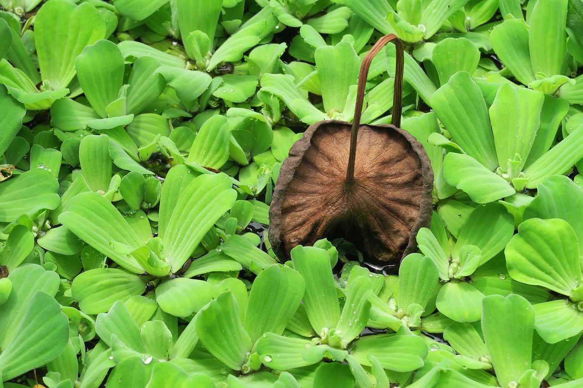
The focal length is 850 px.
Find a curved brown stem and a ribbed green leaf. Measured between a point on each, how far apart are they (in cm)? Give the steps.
Curved brown stem: at (361, 94), depth: about 55.4 cm
Ribbed green leaf: at (196, 215), depth: about 57.5 cm
Gap in the image plane: about 13.5 cm
Depth gap = 57.5 - 55.4 = 2.1 cm
Distance = sqrt(gap in the image plane^2 + depth gap^2) = sqrt(13.5^2 + 2.1^2) = 13.7 cm
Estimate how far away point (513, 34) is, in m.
0.655
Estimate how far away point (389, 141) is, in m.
0.590
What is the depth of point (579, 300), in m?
0.542
